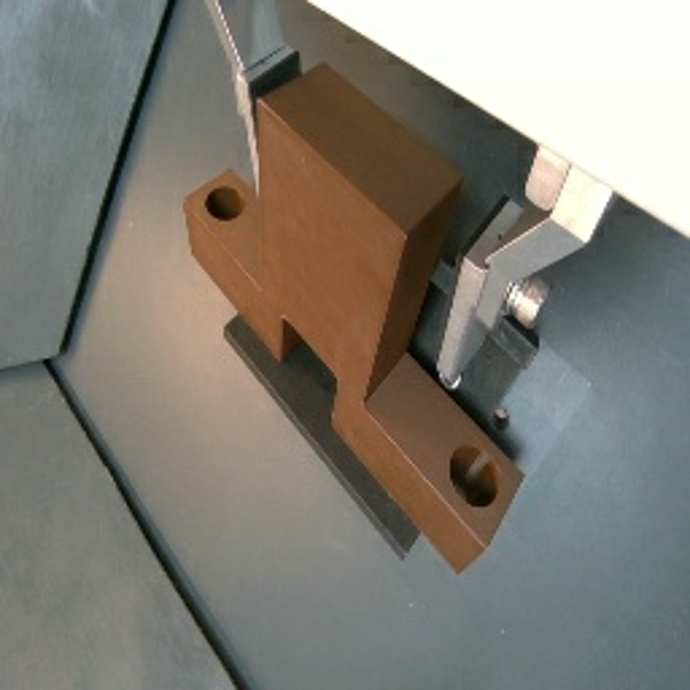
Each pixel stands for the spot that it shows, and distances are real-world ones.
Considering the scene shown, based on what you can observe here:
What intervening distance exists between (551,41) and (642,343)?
5.62 inches

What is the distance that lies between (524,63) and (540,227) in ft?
0.098

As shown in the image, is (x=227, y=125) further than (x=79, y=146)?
No

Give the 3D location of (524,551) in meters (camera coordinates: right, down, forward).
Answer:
(0.085, 0.071, 0.190)

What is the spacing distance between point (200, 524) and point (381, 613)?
128 millimetres

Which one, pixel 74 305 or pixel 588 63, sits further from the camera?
pixel 74 305

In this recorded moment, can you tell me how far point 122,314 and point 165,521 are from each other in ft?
0.381

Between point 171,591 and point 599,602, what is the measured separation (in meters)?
0.250

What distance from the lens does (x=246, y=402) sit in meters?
0.257

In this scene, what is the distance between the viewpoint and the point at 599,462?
6.91 inches

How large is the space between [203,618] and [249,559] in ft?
0.183

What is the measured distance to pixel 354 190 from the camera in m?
0.121

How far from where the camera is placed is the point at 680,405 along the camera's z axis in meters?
0.162

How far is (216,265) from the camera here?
0.212 m

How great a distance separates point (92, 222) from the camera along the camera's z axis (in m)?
0.299

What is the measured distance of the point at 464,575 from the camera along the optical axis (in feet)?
0.665

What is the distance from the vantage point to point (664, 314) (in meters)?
0.163

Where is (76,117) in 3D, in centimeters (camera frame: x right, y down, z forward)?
(-17.2, -11.3, 27.5)

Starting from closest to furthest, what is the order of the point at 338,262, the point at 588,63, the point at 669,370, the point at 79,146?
the point at 588,63, the point at 338,262, the point at 669,370, the point at 79,146

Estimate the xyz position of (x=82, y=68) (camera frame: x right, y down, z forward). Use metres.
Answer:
(-0.163, -0.132, 0.266)

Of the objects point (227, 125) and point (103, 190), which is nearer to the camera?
point (227, 125)

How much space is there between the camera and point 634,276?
0.548 feet

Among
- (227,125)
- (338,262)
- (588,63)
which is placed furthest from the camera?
(227,125)
